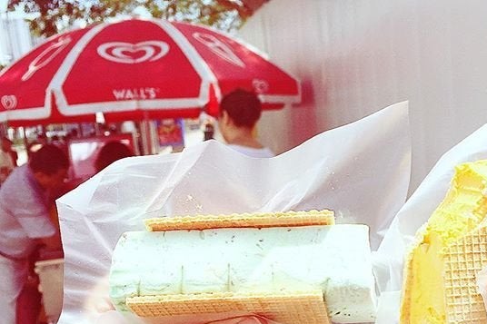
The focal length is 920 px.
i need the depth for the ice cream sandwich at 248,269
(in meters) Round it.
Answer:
Approximately 0.36 m.
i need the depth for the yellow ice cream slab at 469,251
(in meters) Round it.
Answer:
Approximately 0.36 m.
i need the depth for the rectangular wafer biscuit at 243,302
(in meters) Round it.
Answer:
Approximately 0.35 m.
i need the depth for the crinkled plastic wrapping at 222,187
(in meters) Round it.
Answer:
Approximately 0.40 m.
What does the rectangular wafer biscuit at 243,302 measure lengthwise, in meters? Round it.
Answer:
0.08 m.
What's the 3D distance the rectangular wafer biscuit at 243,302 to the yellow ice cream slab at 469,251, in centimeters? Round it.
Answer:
It's about 9 cm.
